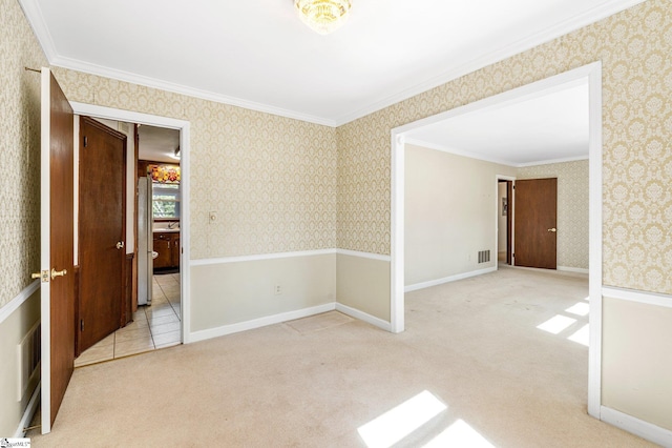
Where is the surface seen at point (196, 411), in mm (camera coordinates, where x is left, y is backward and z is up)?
(947, -2123, -1276)

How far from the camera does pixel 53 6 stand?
2.01 metres

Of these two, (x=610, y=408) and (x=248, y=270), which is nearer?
(x=610, y=408)

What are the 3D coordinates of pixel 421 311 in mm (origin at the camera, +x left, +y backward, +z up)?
(-1180, -4301, -1209)

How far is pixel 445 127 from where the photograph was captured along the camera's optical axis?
4.64 meters

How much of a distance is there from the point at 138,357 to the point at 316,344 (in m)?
1.69

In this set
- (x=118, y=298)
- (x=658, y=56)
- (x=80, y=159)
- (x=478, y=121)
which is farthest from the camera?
(x=478, y=121)

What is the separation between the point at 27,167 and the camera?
207 centimetres

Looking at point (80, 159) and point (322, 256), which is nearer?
point (80, 159)

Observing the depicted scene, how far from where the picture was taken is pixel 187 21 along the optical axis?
214 centimetres

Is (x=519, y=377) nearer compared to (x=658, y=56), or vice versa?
(x=658, y=56)

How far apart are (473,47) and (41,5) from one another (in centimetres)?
301

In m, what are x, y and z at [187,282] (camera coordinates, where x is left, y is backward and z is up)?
(1.56, -3.28, -0.61)

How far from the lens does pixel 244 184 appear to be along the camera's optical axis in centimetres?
364

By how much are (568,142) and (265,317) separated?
6.00 metres

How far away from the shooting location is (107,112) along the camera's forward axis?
113 inches

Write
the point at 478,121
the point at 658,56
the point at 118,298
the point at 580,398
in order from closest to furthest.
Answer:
the point at 658,56
the point at 580,398
the point at 118,298
the point at 478,121

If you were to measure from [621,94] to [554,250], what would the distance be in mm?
6534

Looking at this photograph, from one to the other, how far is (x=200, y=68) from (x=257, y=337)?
274 centimetres

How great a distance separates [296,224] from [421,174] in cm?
271

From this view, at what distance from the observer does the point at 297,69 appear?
2.86 m

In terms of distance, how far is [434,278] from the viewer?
5.85 metres

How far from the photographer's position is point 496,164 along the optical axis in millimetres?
7336
